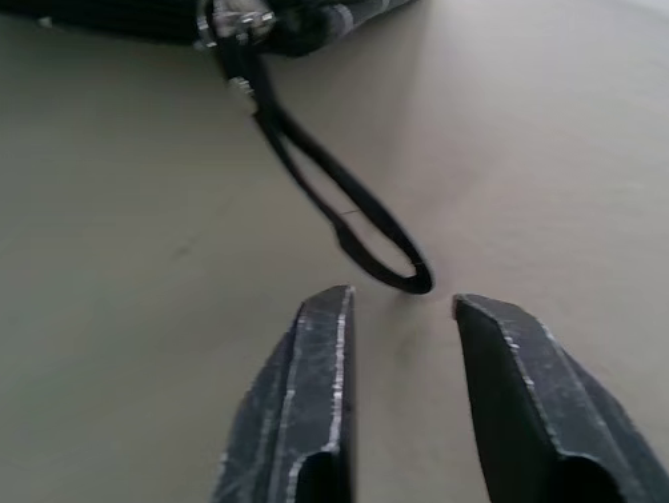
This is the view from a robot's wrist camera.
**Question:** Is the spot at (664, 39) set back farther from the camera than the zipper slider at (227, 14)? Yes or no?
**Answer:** yes

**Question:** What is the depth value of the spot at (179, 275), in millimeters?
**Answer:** 141 millimeters

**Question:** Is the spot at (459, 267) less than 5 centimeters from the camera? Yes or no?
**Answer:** no

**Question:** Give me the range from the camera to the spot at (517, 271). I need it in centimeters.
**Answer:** 12.4 centimeters

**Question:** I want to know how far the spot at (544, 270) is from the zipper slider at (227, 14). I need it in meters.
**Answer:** 0.089 meters

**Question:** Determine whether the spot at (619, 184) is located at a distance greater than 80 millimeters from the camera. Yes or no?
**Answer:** yes

